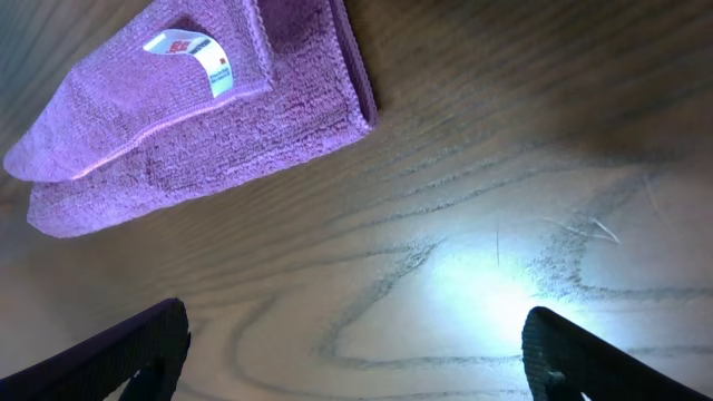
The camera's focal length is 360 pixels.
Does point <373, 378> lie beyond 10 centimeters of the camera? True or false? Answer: true
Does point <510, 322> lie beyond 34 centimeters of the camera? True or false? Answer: false
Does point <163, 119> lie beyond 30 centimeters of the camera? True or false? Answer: false
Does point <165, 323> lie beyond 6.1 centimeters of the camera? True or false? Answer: true
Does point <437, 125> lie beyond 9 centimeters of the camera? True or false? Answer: true
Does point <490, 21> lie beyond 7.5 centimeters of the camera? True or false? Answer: true
